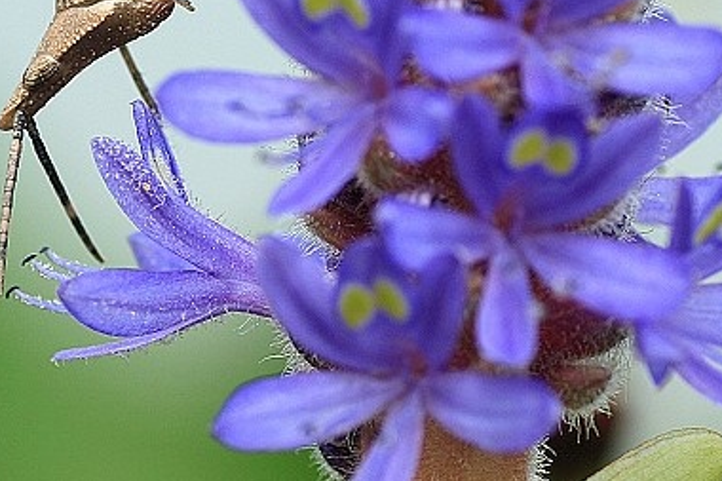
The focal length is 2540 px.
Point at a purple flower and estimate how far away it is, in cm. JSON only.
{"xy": [379, 373], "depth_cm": 11.7}
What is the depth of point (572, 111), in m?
0.112
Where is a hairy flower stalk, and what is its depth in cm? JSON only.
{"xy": [512, 84], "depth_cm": 11.7}
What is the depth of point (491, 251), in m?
0.115
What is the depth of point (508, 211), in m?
0.115
